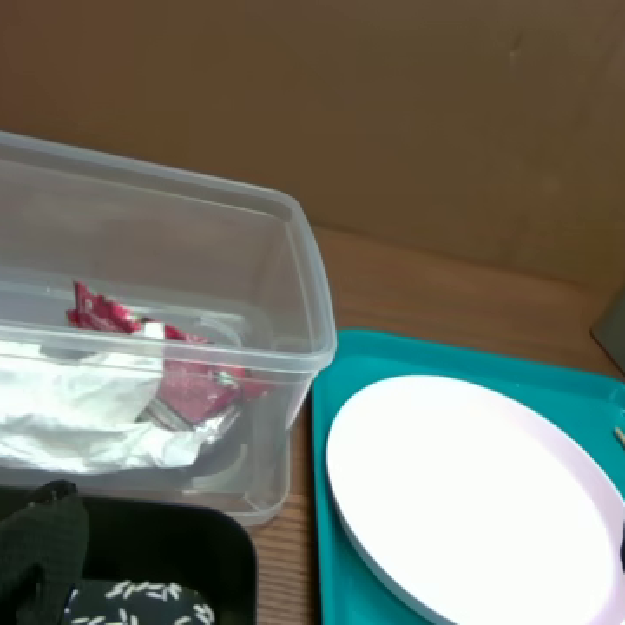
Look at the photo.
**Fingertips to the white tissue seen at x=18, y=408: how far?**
213mm

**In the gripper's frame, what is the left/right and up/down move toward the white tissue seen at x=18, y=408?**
left by 149mm, down by 74mm

